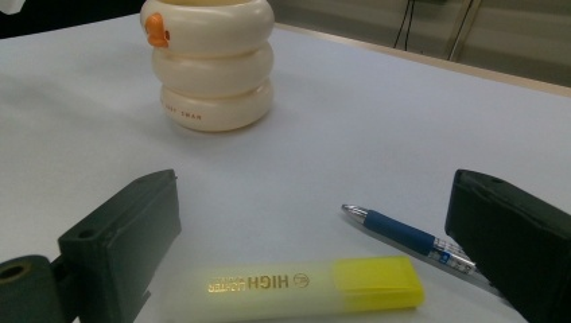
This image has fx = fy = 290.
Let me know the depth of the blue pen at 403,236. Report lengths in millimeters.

165

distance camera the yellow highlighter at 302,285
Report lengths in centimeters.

13.4

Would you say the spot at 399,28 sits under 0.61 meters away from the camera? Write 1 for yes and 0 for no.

0

